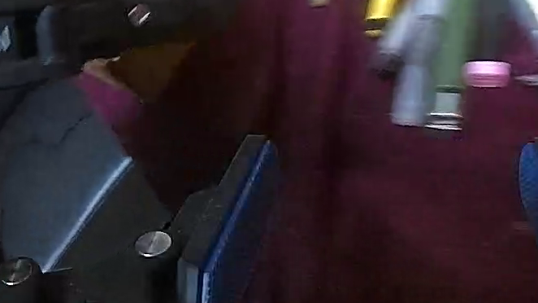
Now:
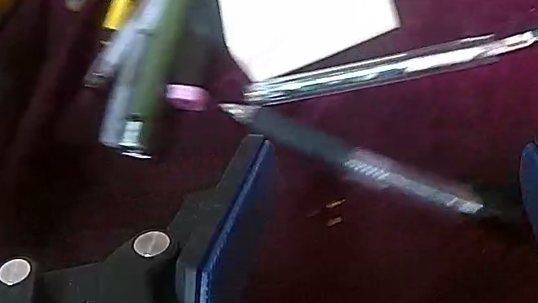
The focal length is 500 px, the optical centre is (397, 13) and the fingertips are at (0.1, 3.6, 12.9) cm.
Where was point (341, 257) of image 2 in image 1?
out of view
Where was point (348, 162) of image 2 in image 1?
out of view
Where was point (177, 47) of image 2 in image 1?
[478, 28]
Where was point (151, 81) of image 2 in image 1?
[457, 58]
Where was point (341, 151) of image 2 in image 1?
out of view
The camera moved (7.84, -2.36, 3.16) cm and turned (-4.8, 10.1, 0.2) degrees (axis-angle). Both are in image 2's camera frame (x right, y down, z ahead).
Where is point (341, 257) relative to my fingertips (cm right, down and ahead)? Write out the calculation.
Match in image 1: out of view, so can't triangulate
Estimated depth ≈ 13.6 cm
Right of the camera ≈ -1.7 cm
Down from the camera ≈ 7.3 cm
From the fingertips = (right, down, depth) - fingertips = (-1.7, 7.3, 13.6) - (0.1, 3.6, 12.9) = (-1.8, 3.7, 0.7) cm
Between the fingers? no
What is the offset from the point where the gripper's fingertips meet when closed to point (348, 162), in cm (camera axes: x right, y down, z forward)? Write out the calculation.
Match in image 1: out of view, so can't triangulate
Estimated depth ≈ 14.7 cm
Right of the camera = (x - centre x) × depth / focal length = (348 - 397) × 14.7 / 500 = -1.4 cm
Down from the camera = (y - centre y) × depth / focal length = (162 - 13) × 14.7 / 500 = 4.4 cm
From the fingertips = (right, down, depth) - fingertips = (-1.4, 4.4, 14.7) - (0.1, 3.6, 12.9) = (-1.5, 0.8, 1.8) cm
Between the fingers? maybe
